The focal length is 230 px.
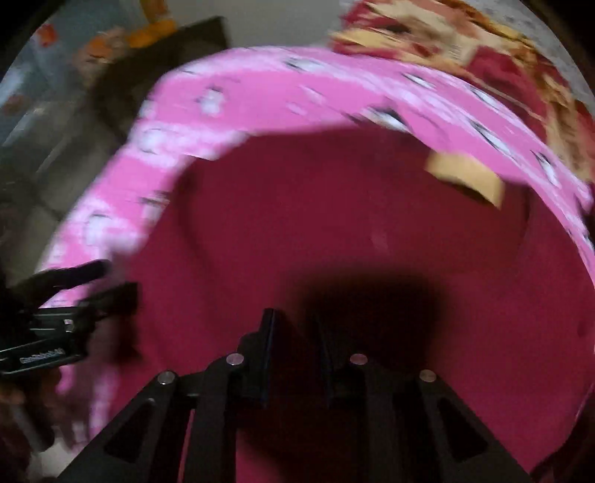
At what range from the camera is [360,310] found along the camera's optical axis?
111 millimetres

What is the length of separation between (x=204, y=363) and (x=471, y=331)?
15.0 cm

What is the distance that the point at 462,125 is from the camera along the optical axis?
11.9cm

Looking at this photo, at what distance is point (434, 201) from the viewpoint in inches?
4.43

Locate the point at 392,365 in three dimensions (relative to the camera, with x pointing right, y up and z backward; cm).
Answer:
(4.9, -5.5, -9.7)

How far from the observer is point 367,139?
129 millimetres

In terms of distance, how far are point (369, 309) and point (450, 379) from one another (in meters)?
0.06

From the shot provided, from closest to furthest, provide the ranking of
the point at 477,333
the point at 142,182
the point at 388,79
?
1. the point at 477,333
2. the point at 388,79
3. the point at 142,182

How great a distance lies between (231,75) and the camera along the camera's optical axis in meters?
0.19

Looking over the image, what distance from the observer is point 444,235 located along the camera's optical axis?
108 mm

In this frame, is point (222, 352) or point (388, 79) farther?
point (388, 79)

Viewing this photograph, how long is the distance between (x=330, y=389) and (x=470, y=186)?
0.418 feet

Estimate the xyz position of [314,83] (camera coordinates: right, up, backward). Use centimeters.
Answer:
(1.8, 14.5, -15.2)

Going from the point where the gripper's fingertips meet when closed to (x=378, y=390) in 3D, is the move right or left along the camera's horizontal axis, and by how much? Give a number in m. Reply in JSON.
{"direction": "right", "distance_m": 0.026}

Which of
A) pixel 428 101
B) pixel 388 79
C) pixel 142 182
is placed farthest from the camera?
pixel 142 182

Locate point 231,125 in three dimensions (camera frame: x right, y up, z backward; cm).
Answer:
(-5.9, 12.4, -18.6)

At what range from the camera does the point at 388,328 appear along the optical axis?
10.4 cm

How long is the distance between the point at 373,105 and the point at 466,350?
0.17 meters

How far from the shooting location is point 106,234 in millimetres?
200

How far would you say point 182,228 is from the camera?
15.7 cm

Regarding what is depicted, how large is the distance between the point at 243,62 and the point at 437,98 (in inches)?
8.26

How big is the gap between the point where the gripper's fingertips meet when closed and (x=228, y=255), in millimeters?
58

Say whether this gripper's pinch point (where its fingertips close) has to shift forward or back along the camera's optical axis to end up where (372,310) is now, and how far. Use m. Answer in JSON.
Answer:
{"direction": "back", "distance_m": 0.019}

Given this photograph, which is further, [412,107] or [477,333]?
[412,107]

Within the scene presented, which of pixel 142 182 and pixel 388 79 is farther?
pixel 142 182

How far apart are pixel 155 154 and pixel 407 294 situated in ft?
0.99

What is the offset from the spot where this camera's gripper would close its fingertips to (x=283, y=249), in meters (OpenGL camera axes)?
(-0.007, 0.040, -0.005)
